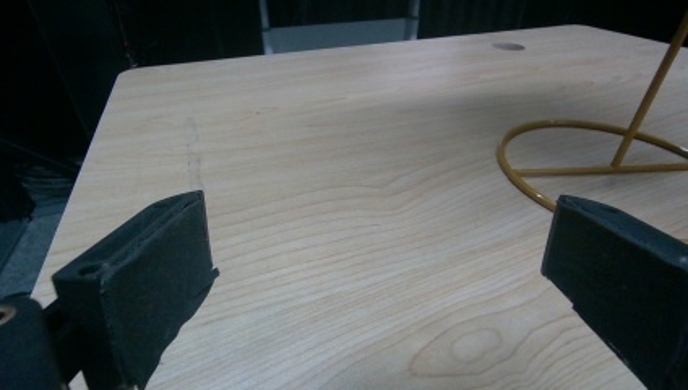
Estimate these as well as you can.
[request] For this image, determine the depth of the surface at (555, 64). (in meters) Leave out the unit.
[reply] 0.476
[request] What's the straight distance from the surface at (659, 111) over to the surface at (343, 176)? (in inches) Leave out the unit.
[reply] 13.2
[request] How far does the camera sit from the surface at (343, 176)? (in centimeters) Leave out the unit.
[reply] 25.5
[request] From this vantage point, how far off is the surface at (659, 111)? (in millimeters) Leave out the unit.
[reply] 347
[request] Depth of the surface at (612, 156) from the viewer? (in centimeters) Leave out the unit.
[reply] 27.6
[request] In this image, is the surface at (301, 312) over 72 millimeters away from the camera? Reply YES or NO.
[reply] YES
